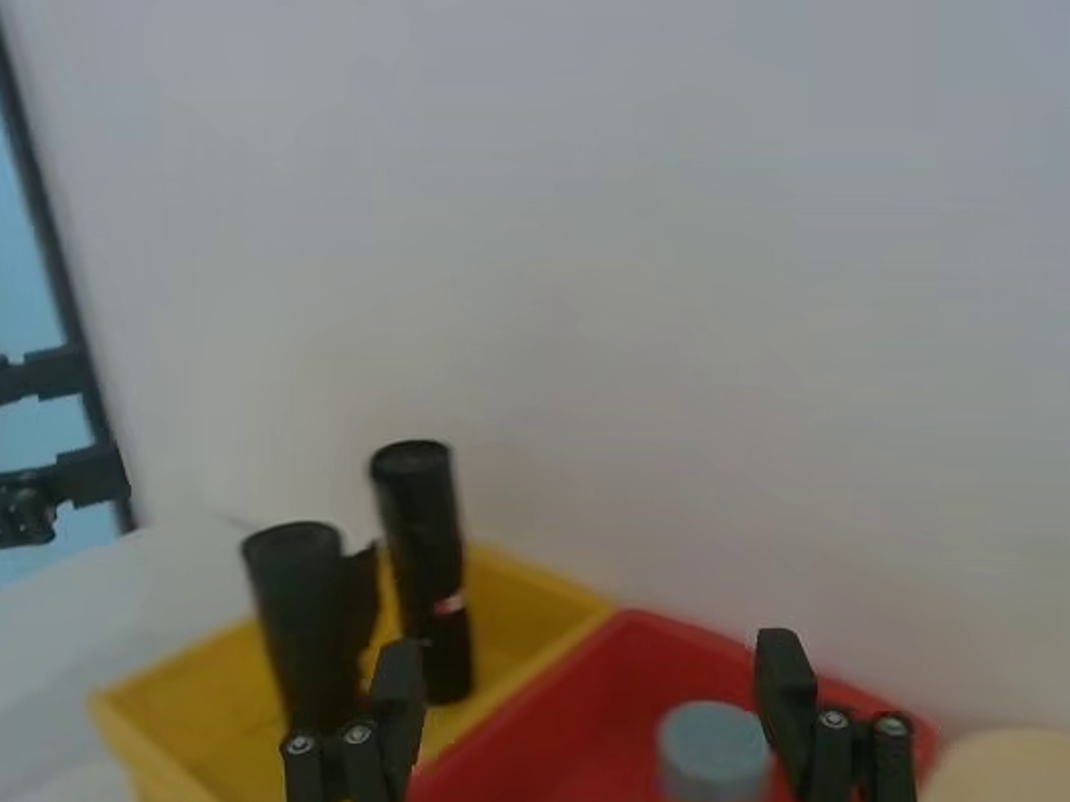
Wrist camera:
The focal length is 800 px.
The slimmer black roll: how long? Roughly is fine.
About 16 cm.
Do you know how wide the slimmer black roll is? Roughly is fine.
I'd say 4 cm.
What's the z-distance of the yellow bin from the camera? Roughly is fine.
Maybe 44 cm.
